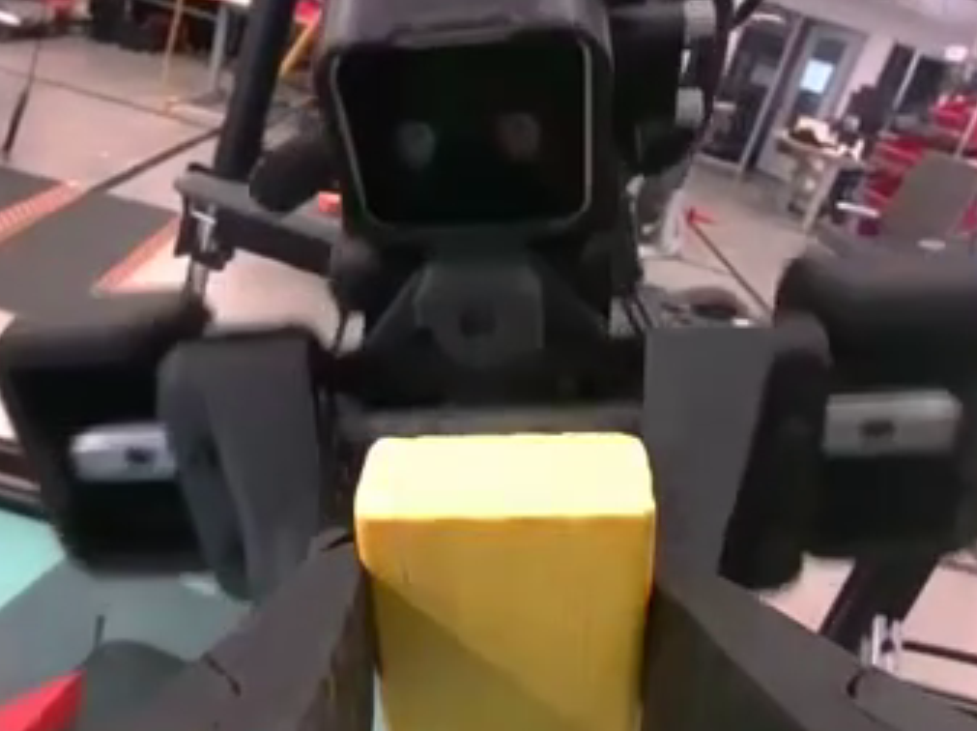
Input: Could you say whether the yellow bar or the red block near (21, 726) is closer to the end effector tips? Reply in plain English.
Output: The hand is nearer to either the yellow bar or the red block near (21, 726), and that one is the yellow bar.
